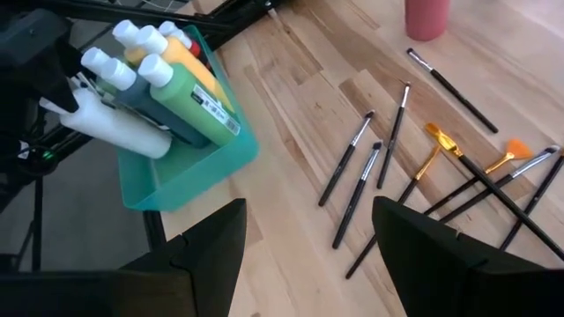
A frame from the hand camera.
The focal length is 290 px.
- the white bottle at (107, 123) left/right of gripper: Left
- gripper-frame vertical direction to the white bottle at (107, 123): Down
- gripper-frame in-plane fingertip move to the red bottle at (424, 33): Right 16.2 cm, up 7.7 cm
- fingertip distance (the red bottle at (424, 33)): 34.9 cm
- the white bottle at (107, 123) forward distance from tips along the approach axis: 24.8 cm
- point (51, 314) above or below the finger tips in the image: Below
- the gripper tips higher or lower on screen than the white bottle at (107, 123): Lower
